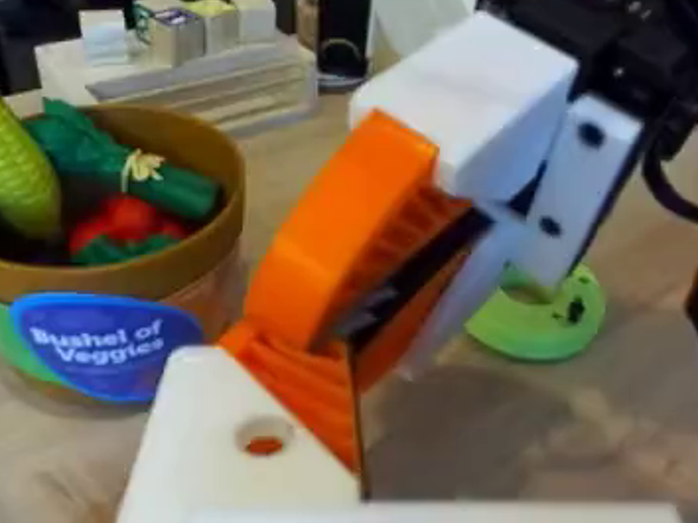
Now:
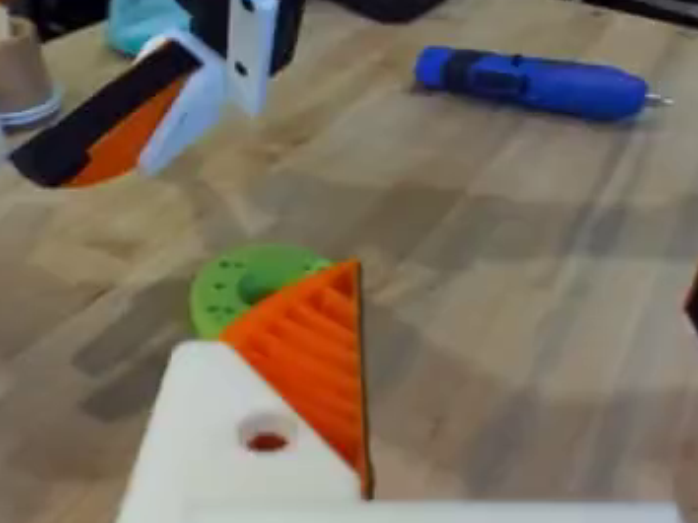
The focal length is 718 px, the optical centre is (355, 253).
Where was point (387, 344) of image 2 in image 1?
[632, 369]
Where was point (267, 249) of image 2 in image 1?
hidden
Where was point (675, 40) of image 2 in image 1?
out of view
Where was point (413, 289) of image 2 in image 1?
[670, 324]
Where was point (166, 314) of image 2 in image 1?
hidden
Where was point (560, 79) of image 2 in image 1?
out of view
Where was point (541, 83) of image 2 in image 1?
out of view
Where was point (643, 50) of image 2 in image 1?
out of view
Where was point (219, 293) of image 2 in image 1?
hidden
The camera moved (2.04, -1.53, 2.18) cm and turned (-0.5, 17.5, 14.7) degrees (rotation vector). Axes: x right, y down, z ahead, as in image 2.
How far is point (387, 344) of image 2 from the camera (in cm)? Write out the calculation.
Match in image 1: (632, 369)
Lens distortion: small
Without the rotation = (632, 369) rotated by (0.5, -17.5, -14.7) degrees = (420, 313)
Shift in x = 420 − 387 = 33 px
Pixels from centre = 420 − 355 = 65 px
Depth = (focal length × move right − pixels from centre × move ahead) / shift = (718 × 2.04 − 65 × 2.18) / 33 = (1464.72 − 141.7) / 33 = 1323.02 / 33 = 40.1 cm
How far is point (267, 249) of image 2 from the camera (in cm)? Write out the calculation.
Match in image 1: hidden, so can't triangulate
Depth ≈ 43.4 cm
